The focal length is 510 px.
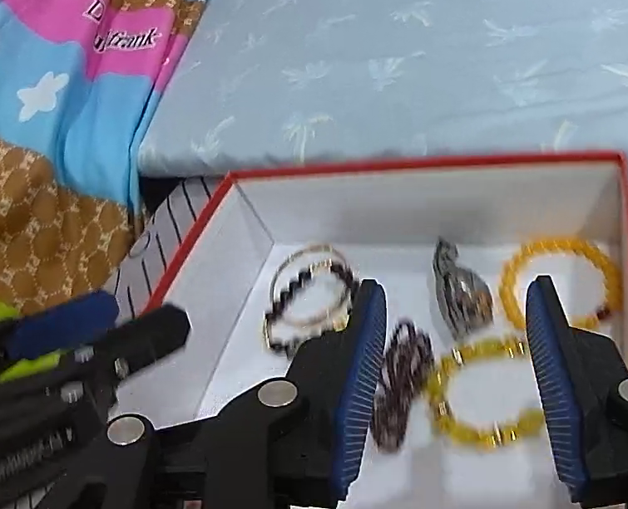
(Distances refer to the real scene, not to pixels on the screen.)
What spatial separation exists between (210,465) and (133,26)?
603 millimetres

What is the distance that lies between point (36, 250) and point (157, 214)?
0.138m

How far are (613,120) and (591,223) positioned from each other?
0.066 meters

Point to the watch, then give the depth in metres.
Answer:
(462, 296), 0.252 metres

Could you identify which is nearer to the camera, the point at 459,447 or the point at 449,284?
the point at 459,447

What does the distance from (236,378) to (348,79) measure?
0.235 meters

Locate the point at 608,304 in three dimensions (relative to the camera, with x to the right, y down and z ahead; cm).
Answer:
(13.9, 2.8, 21.9)

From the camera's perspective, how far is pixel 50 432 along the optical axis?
0.117 metres

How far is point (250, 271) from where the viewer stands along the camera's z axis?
33.4 cm

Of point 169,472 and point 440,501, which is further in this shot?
point 440,501

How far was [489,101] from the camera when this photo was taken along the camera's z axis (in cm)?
30.4

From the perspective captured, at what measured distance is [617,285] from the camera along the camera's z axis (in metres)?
0.221

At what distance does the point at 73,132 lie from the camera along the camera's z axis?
474 millimetres

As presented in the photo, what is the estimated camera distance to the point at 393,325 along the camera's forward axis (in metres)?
0.272

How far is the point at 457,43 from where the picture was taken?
0.360 metres

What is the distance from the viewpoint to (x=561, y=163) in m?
0.216

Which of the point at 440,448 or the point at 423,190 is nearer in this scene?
the point at 440,448

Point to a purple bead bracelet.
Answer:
(403, 384)

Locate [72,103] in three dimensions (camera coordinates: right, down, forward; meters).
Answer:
(-0.259, -0.140, 0.480)
